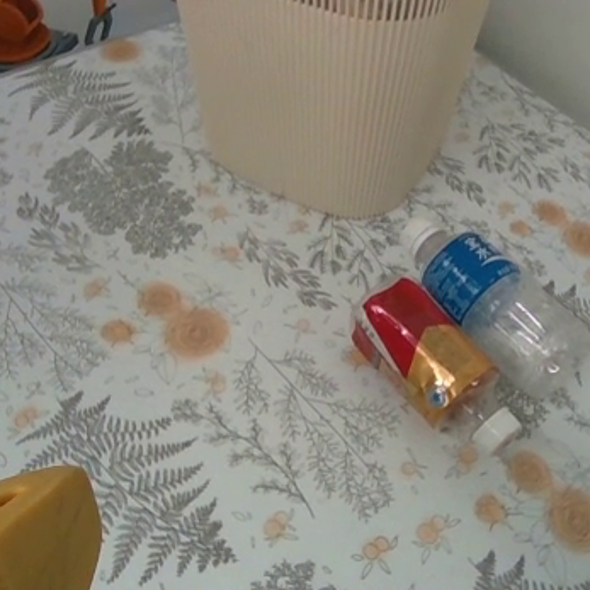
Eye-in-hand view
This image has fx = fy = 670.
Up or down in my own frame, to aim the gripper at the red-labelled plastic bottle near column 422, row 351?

down

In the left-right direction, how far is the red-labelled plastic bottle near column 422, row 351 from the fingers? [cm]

2.6 cm right

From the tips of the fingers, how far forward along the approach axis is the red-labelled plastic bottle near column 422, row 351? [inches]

11.6 in

